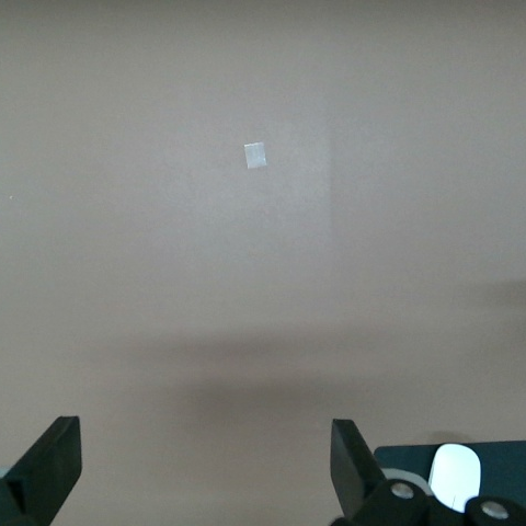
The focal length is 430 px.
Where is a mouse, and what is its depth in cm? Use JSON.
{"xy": [455, 473], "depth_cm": 51.5}
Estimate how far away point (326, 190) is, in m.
0.523
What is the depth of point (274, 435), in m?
0.549
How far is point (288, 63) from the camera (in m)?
0.514
